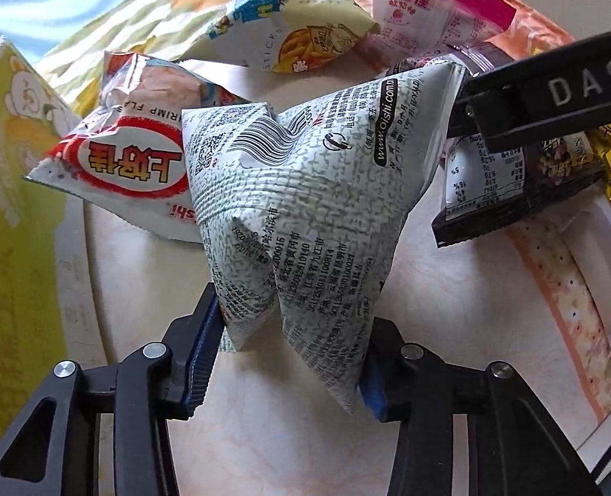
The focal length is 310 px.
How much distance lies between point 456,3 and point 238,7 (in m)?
0.15

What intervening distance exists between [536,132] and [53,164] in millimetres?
207

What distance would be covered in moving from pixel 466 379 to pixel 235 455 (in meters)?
0.13

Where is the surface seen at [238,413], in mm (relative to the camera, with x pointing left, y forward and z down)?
(34, 148, 89)

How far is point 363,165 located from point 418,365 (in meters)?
0.05

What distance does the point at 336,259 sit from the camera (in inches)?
2.94

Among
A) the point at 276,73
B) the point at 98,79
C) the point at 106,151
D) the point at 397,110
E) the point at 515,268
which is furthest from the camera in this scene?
the point at 98,79

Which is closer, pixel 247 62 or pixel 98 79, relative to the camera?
pixel 247 62

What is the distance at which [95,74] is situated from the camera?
1.949 ft

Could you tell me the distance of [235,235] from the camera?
3.11 inches

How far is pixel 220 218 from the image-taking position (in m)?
0.08

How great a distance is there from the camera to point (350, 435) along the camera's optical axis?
0.453 ft

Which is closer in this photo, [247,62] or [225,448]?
[225,448]

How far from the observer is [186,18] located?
590 millimetres

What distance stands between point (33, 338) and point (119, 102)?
128 mm

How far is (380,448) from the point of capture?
0.437 feet

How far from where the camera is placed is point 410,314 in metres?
0.15

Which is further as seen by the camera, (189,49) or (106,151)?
(189,49)

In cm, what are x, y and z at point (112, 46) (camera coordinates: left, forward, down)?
(53.4, 61.7, -55.1)

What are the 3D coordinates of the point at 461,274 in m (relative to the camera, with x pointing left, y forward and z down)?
(-0.086, 0.158, 0.016)

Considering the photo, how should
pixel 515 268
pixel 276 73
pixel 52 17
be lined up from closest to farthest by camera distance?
pixel 515 268
pixel 276 73
pixel 52 17

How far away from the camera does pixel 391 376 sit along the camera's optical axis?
0.08 meters

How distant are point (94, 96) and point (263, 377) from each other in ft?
2.38
